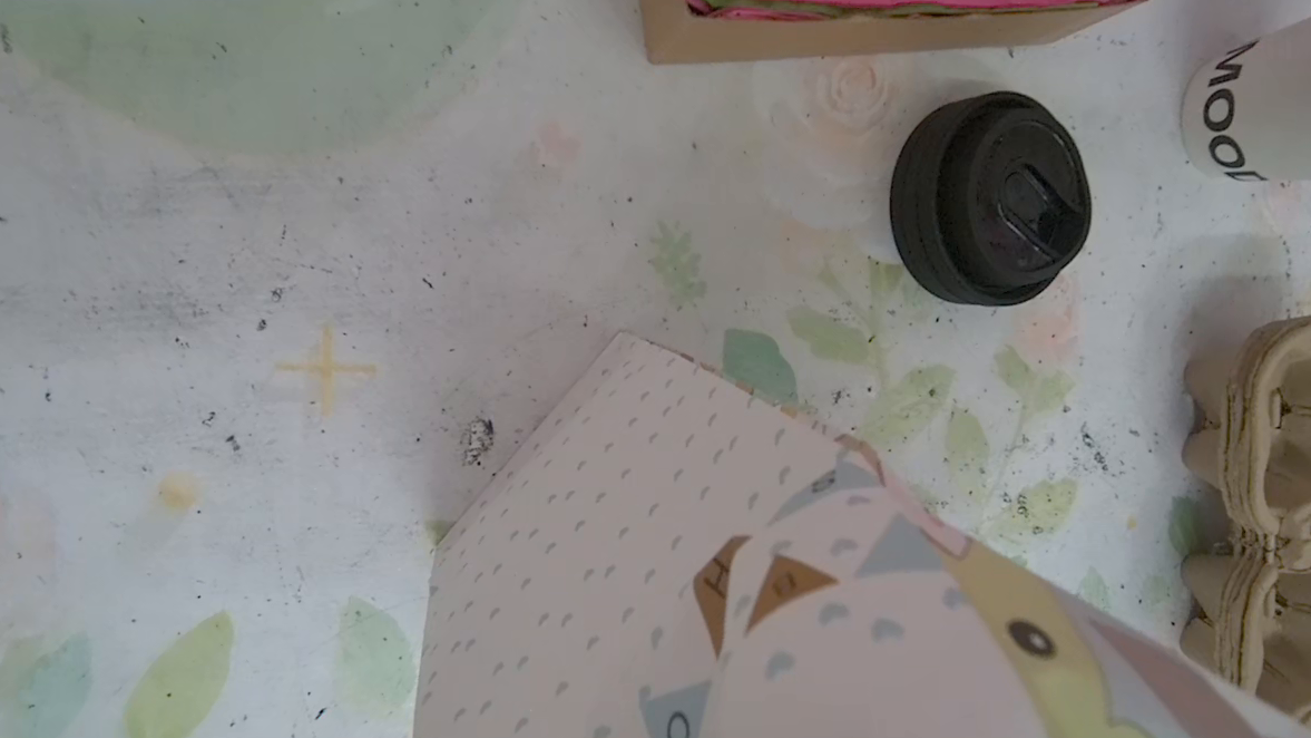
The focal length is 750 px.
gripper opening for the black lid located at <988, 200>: 9.1 cm.
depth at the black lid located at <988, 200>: 32.5 cm.
